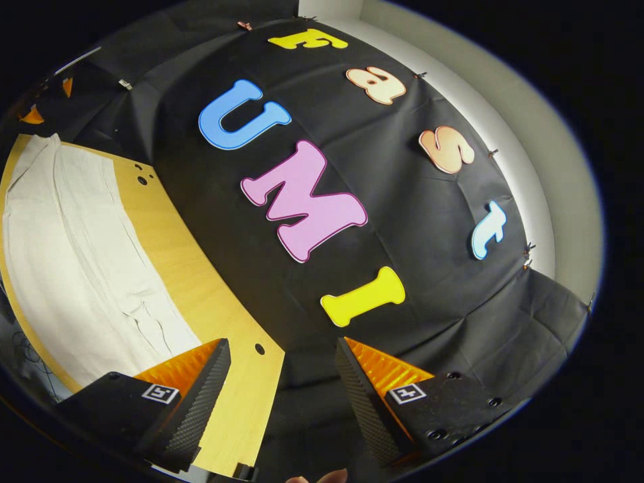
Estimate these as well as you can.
In this photo, of the surface at [392, 362] and the surface at [208, 383], the one closer to the camera is the surface at [208, 383].
The 3D distance between the surface at [349, 376] and the surface at [378, 393] comes to 3.1 cm.
The picture puts the surface at [349, 376] at a depth of 10.0 cm.
The estimated depth of the surface at [378, 393] from the camera is 7.2 cm.
